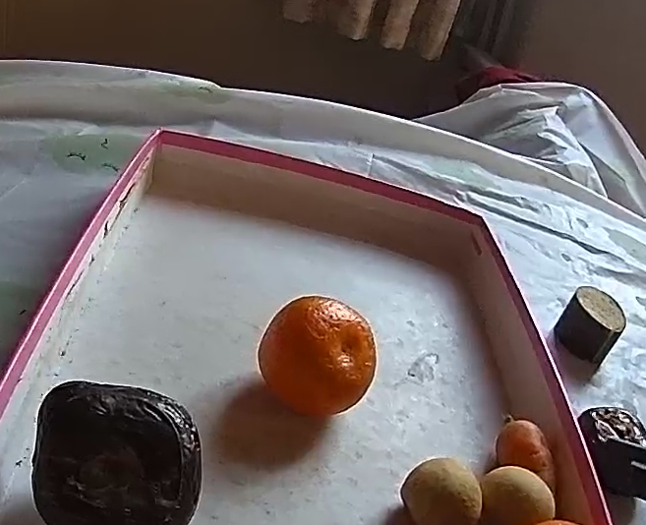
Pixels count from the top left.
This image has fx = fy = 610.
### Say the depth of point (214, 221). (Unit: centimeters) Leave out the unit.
30

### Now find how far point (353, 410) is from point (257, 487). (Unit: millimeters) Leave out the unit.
54

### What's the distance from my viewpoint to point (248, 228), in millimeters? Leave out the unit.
305

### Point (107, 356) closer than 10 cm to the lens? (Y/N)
N

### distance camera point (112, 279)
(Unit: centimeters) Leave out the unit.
24

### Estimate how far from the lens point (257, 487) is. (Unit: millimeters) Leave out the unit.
176

